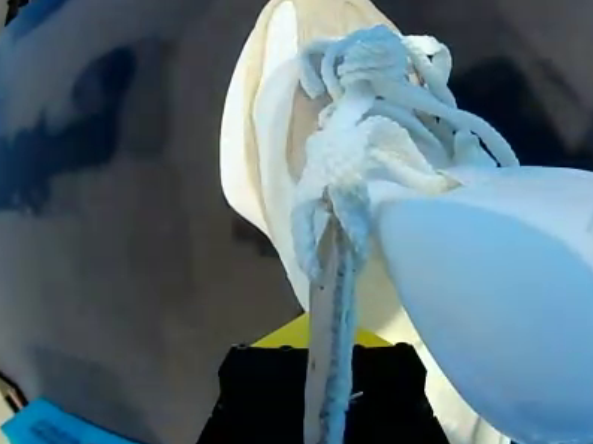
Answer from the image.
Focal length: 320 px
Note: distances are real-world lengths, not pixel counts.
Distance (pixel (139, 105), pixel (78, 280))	20.2 centimetres
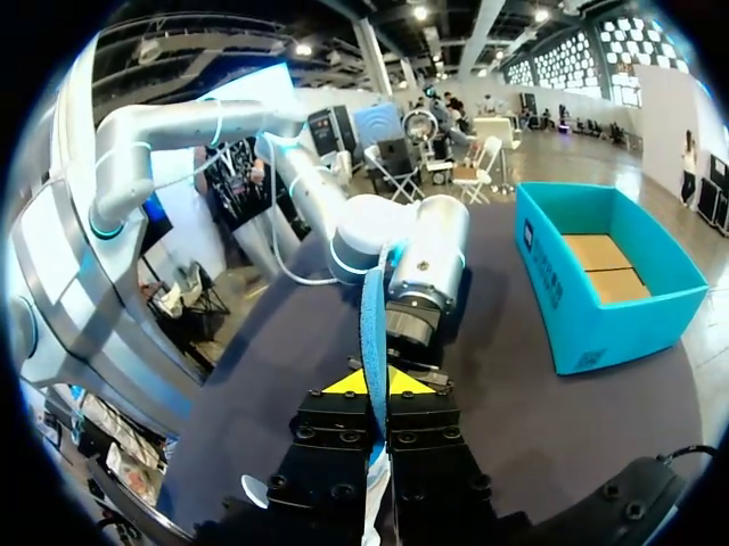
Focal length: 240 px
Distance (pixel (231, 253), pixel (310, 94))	358.8 centimetres
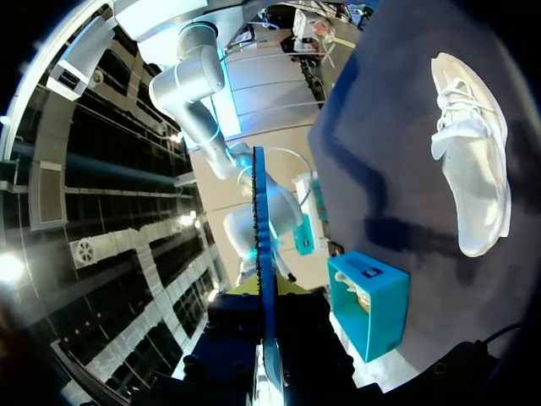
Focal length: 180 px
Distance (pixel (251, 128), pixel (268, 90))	65.7 centimetres
